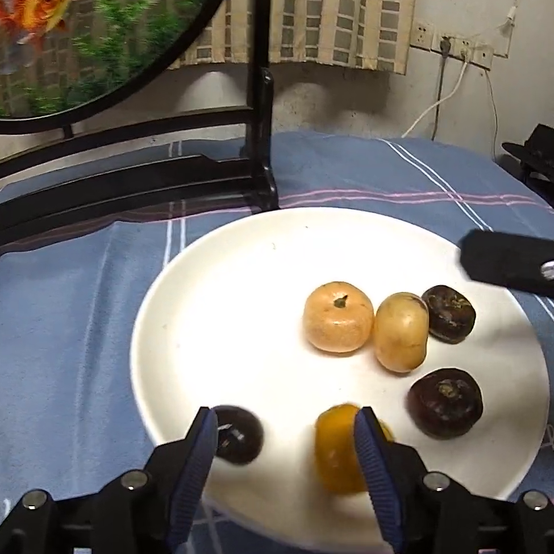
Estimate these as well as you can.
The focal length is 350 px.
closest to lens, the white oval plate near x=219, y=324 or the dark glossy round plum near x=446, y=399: The dark glossy round plum.
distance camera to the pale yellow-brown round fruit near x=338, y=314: 19.7 cm.
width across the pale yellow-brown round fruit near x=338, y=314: 4.0 cm.
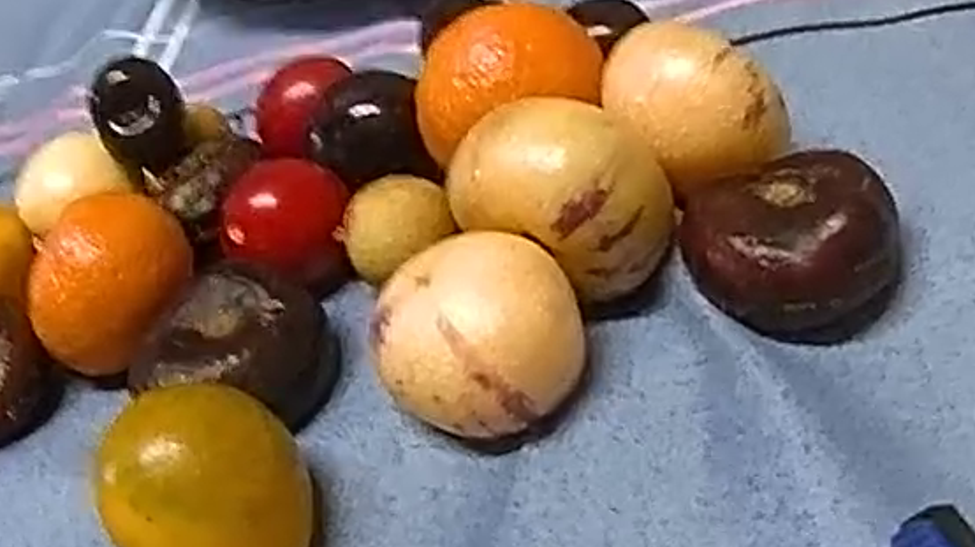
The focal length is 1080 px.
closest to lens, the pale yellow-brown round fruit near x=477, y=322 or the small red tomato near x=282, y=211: The pale yellow-brown round fruit.
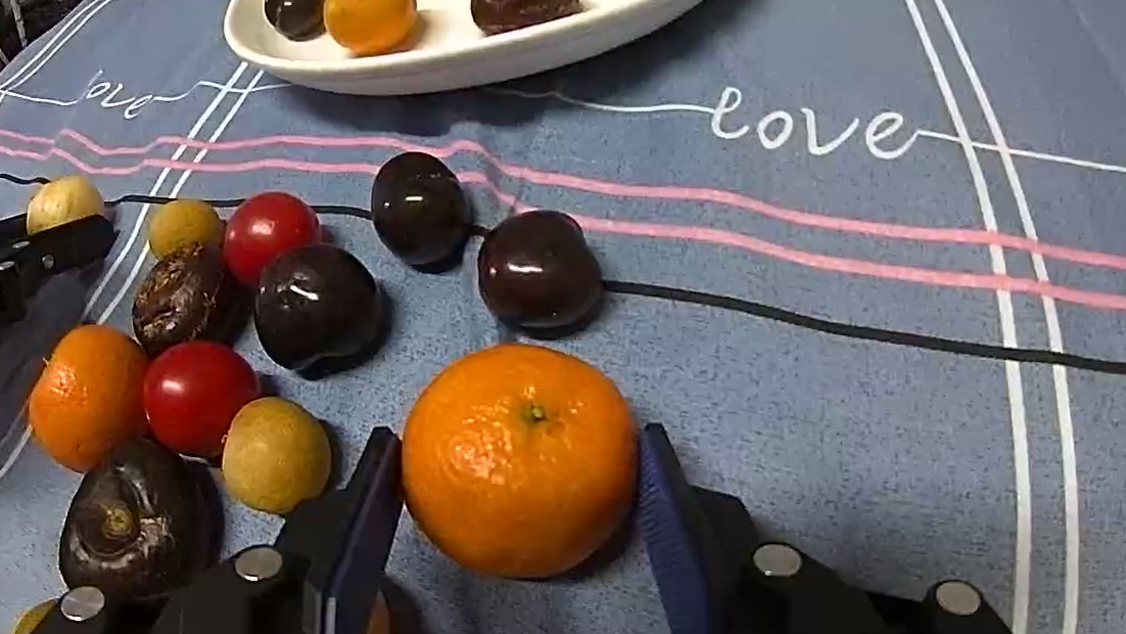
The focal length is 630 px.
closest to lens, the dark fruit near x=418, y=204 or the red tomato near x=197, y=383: The red tomato.
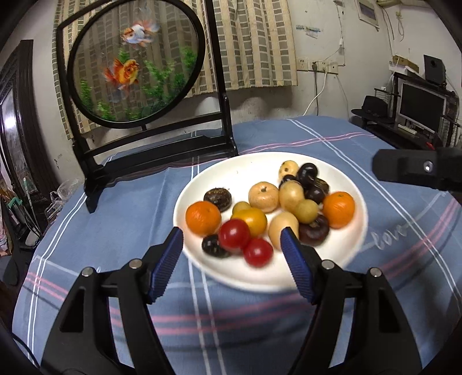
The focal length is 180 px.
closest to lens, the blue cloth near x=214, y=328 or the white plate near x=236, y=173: The blue cloth.
